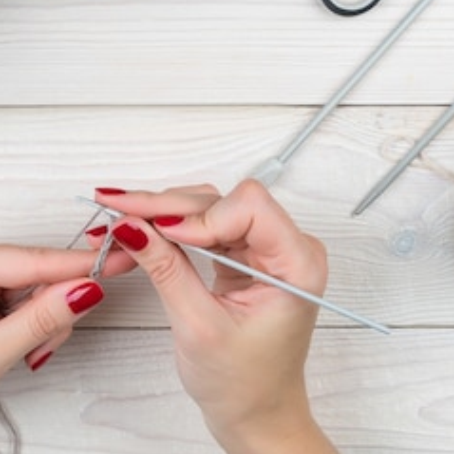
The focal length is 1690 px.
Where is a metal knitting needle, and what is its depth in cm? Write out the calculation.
Location: (259, 274)
Opposite edges: (76, 198), (392, 331)
Size in pixels = √((392 - 76)² + (331 - 198)²) = 343 px
Physical size ≈ 19.2 cm
Distance from the camera = focal length · physical size / size in pixels = 1690 · 19.2 / 343 = 94.6 cm
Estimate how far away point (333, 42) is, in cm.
108.8
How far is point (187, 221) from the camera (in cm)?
99.0
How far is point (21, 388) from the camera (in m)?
1.11
